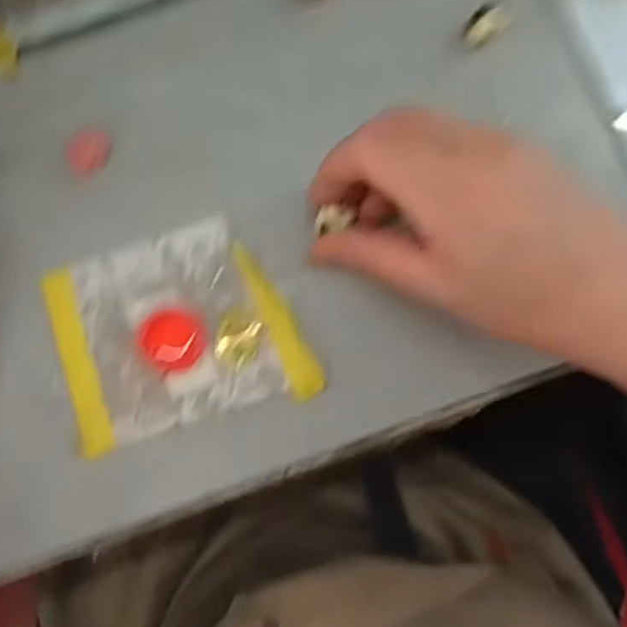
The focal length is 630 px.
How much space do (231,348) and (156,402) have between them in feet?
0.143

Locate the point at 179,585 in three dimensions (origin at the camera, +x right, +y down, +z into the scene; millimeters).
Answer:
(-96, 192, 422)

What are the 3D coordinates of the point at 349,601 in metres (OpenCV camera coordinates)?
(0.015, 0.150, 0.330)

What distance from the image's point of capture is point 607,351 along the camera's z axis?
10.13 inches

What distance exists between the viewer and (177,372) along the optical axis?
286mm

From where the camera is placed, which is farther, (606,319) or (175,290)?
(175,290)

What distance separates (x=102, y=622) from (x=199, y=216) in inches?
12.58

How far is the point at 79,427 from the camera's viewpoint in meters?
0.279

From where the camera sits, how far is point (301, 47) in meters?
0.311

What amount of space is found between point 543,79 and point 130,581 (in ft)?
1.307

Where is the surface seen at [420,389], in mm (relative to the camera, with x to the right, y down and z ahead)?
(48, 39, 327)

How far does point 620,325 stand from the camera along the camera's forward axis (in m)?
0.250

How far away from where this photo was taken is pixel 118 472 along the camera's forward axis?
0.913ft

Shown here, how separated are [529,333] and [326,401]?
0.089 m

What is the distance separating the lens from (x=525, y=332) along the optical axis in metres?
0.259

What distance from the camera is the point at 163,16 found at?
30.3cm

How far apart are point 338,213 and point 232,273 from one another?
0.181 ft

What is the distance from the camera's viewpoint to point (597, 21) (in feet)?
1.134

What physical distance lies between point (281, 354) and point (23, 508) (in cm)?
14.4
